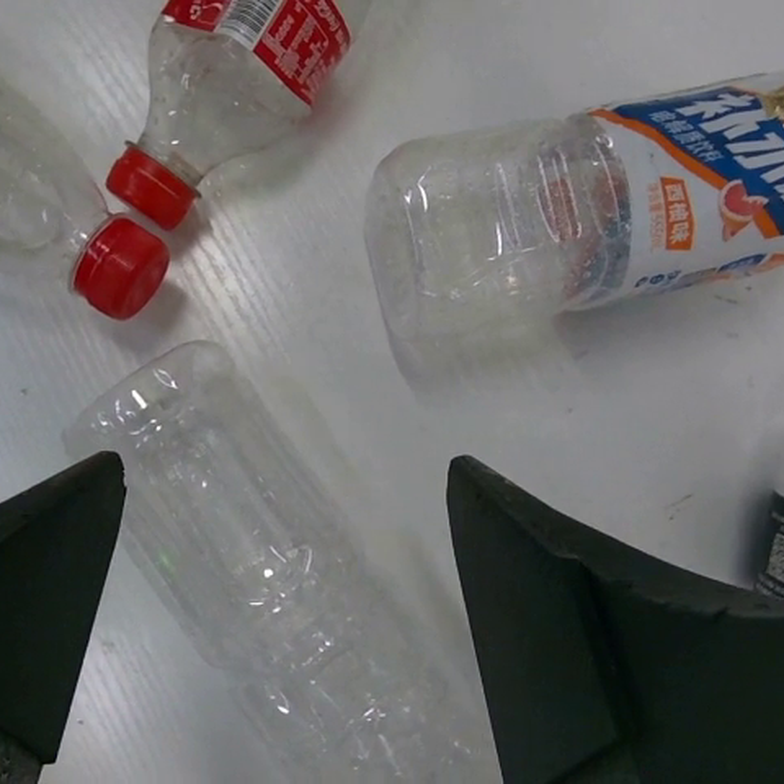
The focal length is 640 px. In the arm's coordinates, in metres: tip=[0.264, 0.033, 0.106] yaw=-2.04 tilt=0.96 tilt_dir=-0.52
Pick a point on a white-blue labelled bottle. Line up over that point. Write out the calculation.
White-blue labelled bottle: at (587, 213)
Going straight down, the gripper lands at: (273, 458)
Error right in the image: about 0.093 m
Error up in the image: about 0.077 m
Image right, in the arm's axes = (cos(yaw), sin(yaw)) = (cos(-2.04), sin(-2.04)) = (-0.452, -0.892)
Image up, in the arm's axes = (-sin(yaw), cos(yaw)) = (0.892, -0.452)
Move = error right * image right + error up * image up = 0.093 * (-0.452, -0.892) + 0.077 * (0.892, -0.452) = (0.027, -0.118) m
Target = tip + move = (0.264, 0.033) + (0.027, -0.118) = (0.291, -0.085) m
Length of the move = sqrt(0.027^2 + (-0.118)^2) = 0.121 m
Lined up already (within 0.02 m)? 0.121 >= 0.02, so no
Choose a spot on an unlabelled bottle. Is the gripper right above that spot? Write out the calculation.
Unlabelled bottle: at (244, 556)
Going straight down, the gripper lands at: (273, 458)
Error right in the image: about -0.011 m
Error up in the image: about -0.037 m
Image right, in the arm's axes = (cos(yaw), sin(yaw)) = (cos(-2.04), sin(-2.04)) = (-0.452, -0.892)
Image up, in the arm's axes = (-sin(yaw), cos(yaw)) = (0.892, -0.452)
Move = error right * image right + error up * image up = -0.011 * (-0.452, -0.892) + (-0.037) * (0.892, -0.452) = (-0.028, 0.027) m
Target = tip + move = (0.264, 0.033) + (-0.028, 0.027) = (0.236, 0.060) m
Length of the move = sqrt((-0.028)^2 + 0.027^2) = 0.039 m
Lined up (within 0.02 m)? 0.039 >= 0.02, so no
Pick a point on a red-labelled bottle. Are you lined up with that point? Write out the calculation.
Red-labelled bottle: at (244, 49)
Going straight down, the gripper lands at: (273, 458)
Error right in the image: about -0.012 m
Error up in the image: about 0.135 m
Image right, in the arm's axes = (cos(yaw), sin(yaw)) = (cos(-2.04), sin(-2.04)) = (-0.452, -0.892)
Image up, in the arm's axes = (-sin(yaw), cos(yaw)) = (0.892, -0.452)
Move = error right * image right + error up * image up = -0.012 * (-0.452, -0.892) + 0.135 * (0.892, -0.452) = (0.126, -0.050) m
Target = tip + move = (0.264, 0.033) + (0.126, -0.050) = (0.390, -0.017) m
Length of the move = sqrt(0.126^2 + (-0.050)^2) = 0.136 m
Lined up (within 0.02 m)? 0.136 >= 0.02, so no
